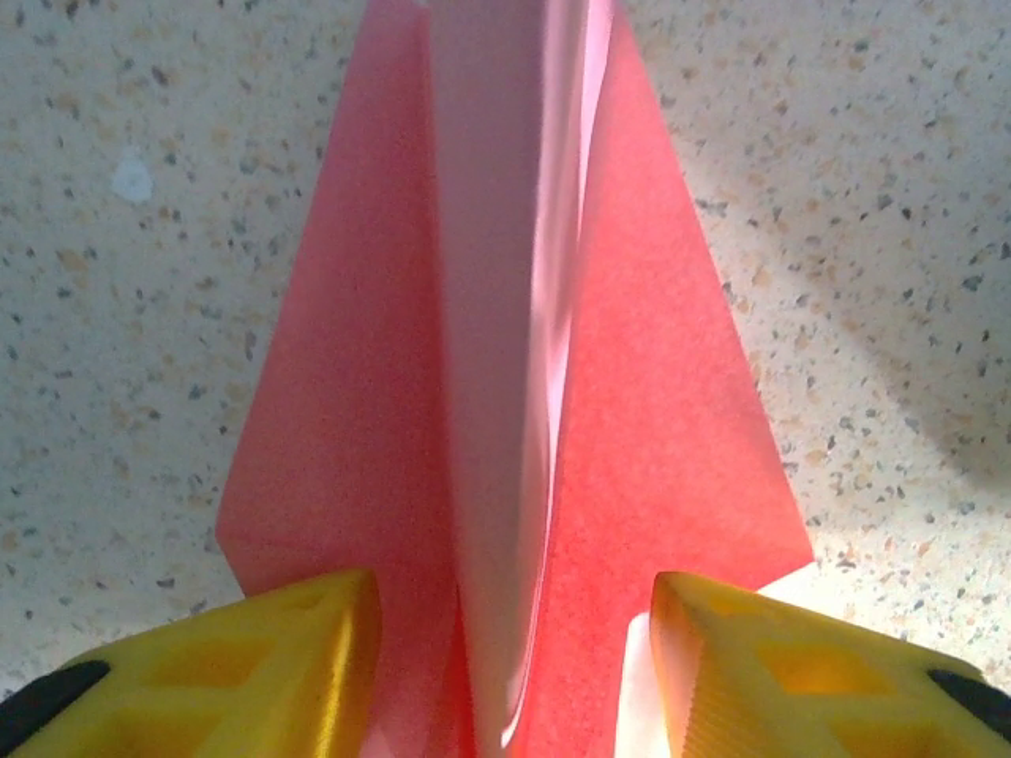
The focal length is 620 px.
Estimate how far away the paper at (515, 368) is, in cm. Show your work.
True size ≈ 10.2 cm
Opposite edges: (235, 465), (722, 298)
Apparent size = √((722 - 235)² + (465 - 298)²) = 515 px
Depth = focal length · true size / apparent size = 620 · 10.2 / 515 = 12.3 cm
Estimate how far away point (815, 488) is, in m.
0.129
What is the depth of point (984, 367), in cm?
13.1
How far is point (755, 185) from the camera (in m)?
0.124
